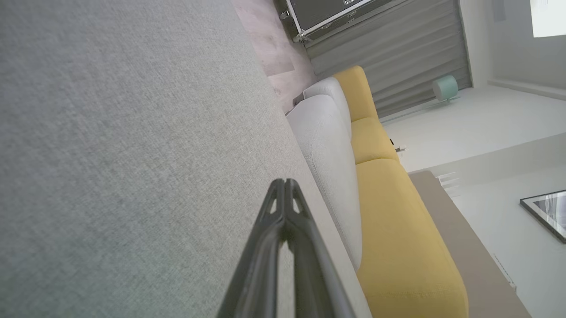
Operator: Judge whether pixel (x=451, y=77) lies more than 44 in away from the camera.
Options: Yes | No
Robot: Yes
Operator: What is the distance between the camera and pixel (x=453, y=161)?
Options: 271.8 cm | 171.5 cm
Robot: 171.5 cm
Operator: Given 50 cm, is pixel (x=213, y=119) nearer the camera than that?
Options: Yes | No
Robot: Yes
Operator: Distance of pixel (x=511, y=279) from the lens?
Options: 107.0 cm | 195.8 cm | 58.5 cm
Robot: 107.0 cm
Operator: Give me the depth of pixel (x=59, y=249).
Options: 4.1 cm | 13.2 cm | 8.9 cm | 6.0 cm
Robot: 8.9 cm
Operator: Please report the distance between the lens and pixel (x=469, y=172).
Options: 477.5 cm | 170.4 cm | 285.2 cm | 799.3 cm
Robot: 170.4 cm
